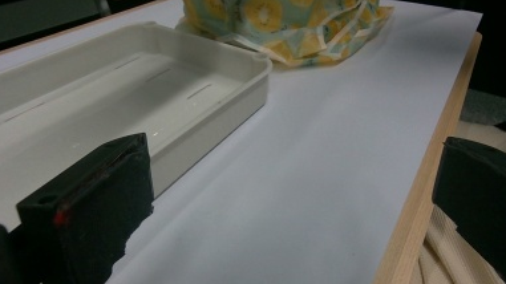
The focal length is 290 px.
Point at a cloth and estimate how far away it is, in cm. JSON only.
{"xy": [283, 16], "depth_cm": 32.9}
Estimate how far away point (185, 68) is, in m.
0.331
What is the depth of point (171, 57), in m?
0.347
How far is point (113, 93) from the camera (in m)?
0.296
